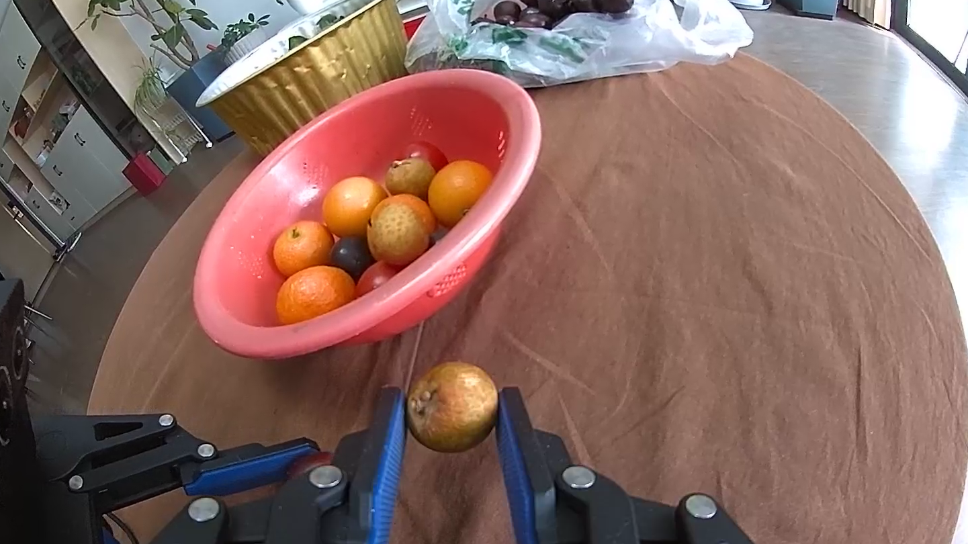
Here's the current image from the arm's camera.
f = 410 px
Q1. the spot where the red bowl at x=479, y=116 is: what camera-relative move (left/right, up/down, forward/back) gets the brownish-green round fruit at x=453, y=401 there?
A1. 0.015 m to the right, 0.124 m up, 0.094 m forward

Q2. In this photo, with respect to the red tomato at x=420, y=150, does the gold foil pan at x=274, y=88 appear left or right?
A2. left

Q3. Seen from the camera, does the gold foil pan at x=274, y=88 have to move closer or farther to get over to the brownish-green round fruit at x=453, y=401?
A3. closer

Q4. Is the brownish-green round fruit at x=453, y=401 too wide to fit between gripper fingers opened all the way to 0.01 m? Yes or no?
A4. yes

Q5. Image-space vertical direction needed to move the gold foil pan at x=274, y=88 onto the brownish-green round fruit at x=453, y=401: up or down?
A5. down

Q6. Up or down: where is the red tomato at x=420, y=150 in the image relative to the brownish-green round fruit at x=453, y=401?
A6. up

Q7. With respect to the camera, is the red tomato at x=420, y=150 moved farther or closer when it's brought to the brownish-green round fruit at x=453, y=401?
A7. closer

